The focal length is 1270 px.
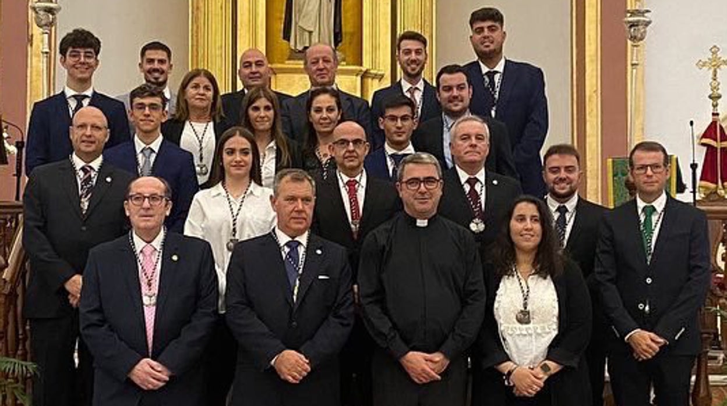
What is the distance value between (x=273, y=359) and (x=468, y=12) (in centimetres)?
754

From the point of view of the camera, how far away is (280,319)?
535 centimetres

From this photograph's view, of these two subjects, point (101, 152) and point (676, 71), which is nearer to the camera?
point (101, 152)

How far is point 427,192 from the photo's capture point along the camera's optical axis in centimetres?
546

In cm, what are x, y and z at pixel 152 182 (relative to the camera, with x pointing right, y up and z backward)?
(-88, 8, -529)

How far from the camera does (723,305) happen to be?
648 centimetres

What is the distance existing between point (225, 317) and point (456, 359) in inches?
39.4

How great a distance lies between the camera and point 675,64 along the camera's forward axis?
1184cm

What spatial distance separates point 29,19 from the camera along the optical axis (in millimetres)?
10820

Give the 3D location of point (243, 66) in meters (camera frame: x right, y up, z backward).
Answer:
(-0.66, 0.74, -6.91)

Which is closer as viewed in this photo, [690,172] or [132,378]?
[132,378]

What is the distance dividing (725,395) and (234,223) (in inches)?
132

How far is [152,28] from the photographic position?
39.1ft

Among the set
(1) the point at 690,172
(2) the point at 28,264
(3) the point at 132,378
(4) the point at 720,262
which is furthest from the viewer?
(1) the point at 690,172

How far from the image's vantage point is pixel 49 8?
934cm

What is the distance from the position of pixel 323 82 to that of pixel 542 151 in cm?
532

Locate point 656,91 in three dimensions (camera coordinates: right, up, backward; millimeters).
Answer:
(2734, 1045, -11820)

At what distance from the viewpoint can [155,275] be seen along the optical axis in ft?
17.7

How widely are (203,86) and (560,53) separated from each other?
611 cm

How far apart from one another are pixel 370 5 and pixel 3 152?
5.15 metres

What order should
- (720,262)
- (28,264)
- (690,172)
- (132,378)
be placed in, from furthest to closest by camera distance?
(690,172)
(720,262)
(28,264)
(132,378)

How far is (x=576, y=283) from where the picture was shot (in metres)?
5.53

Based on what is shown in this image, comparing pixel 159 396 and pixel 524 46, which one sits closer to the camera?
pixel 159 396
